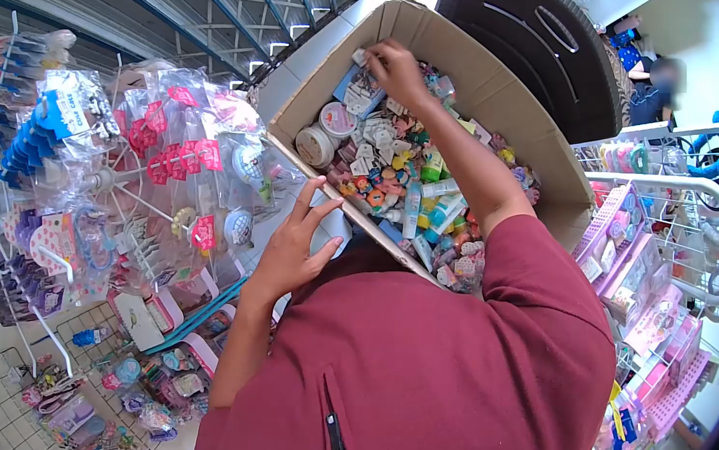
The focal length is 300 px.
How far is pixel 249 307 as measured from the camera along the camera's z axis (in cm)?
38.1

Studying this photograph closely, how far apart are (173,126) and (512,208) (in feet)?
1.603

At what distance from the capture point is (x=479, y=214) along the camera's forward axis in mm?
421

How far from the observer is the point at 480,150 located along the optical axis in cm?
39.7

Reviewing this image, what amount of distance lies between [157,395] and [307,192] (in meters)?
0.936

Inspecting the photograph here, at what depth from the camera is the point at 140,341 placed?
72.2 centimetres

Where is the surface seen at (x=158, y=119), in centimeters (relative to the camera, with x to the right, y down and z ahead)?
(-28.9, -15.0, 33.9)

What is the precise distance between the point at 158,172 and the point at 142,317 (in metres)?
0.656

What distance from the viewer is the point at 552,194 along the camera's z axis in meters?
0.584

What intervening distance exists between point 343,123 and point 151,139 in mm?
375

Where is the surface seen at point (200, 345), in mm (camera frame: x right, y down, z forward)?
(-484, 398, 789)

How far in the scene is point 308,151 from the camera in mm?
585

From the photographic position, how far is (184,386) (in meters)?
0.772

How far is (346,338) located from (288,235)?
0.175 meters

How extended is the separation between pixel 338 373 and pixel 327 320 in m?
0.092

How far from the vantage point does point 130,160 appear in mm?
378

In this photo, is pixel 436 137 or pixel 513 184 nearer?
pixel 513 184

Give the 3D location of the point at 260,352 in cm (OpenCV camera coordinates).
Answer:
(-13.6, 18.8, 38.6)

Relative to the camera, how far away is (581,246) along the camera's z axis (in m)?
0.508
